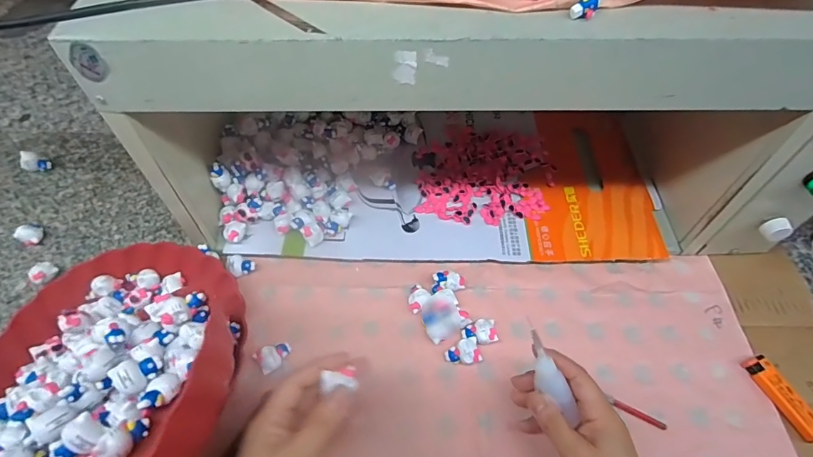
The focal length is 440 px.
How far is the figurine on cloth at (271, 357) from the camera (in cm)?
45.1
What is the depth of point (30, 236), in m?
0.54
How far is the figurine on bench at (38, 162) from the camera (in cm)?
61.4
